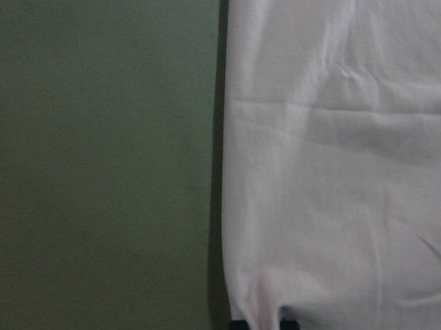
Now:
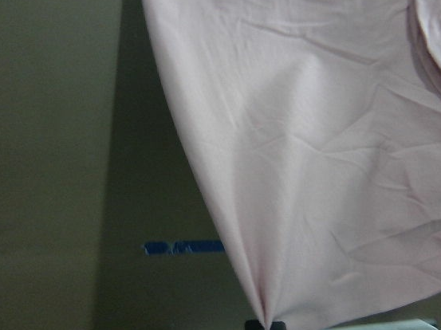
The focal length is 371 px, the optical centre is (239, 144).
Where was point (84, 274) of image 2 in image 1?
out of view
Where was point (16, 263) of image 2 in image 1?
out of view
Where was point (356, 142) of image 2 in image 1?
out of view
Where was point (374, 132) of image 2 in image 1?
out of view
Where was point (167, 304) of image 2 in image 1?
out of view
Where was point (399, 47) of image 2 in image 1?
out of view
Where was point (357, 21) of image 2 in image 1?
out of view
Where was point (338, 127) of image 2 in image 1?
out of view
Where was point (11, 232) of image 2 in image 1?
out of view
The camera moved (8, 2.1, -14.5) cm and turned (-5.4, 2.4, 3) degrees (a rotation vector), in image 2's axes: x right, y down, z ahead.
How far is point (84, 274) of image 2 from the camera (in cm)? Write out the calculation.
In image 1: out of view, so can't triangulate
Depth ≈ 30.0 cm
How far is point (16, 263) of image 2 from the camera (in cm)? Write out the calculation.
In image 1: out of view, so can't triangulate
Depth ≈ 28.7 cm
